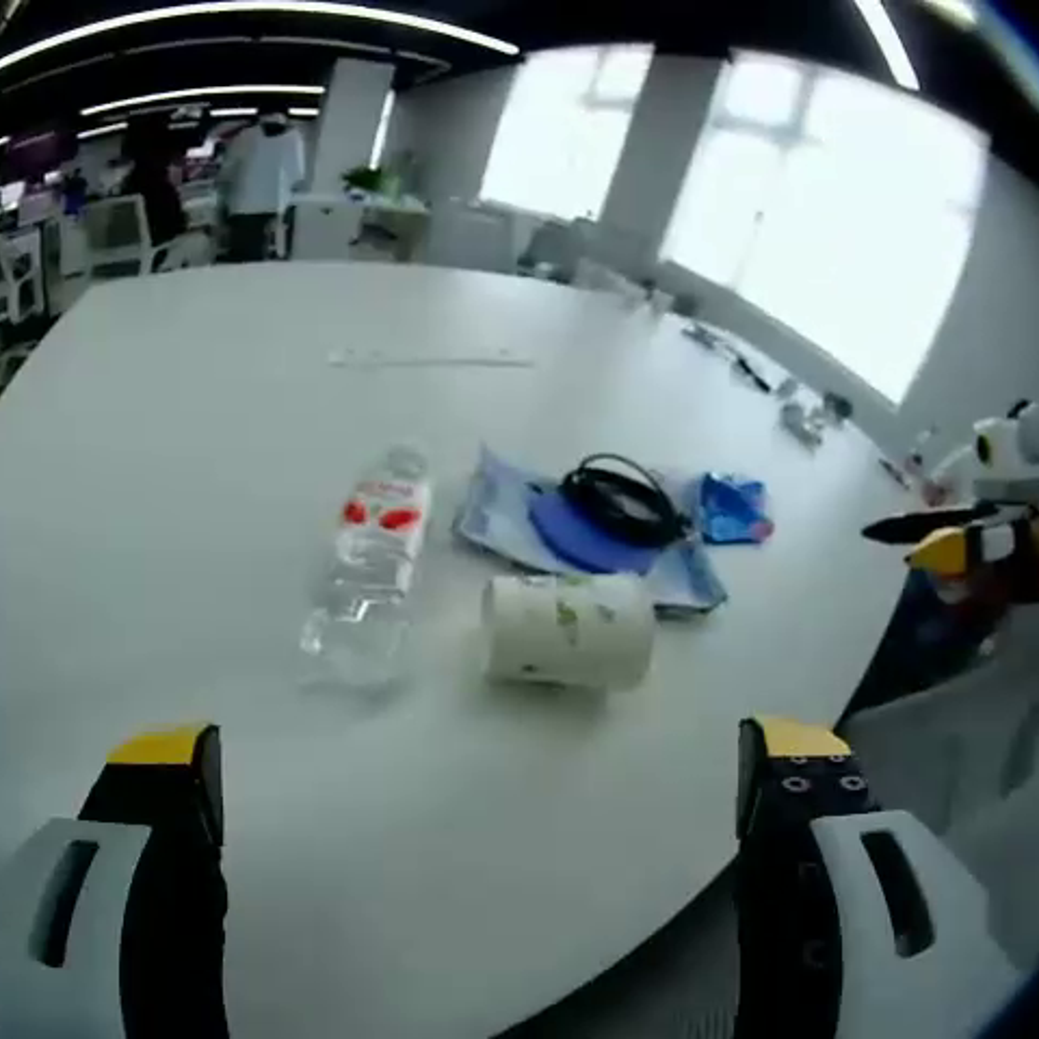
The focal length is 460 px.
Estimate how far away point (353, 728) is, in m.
0.212
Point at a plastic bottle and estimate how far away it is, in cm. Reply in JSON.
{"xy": [358, 622], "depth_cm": 21.0}
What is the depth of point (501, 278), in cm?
107.8
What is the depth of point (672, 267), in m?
2.350
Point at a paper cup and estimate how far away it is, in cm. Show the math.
Location: (555, 628)
Edges: (569, 579), (569, 685)
Size in the image = 685 - 579 = 106 px
Physical size ~ 5.5 cm
Distance from the camera = focal length * physical size / size in the image = 460 * 5.5 / 106 = 23.9 cm
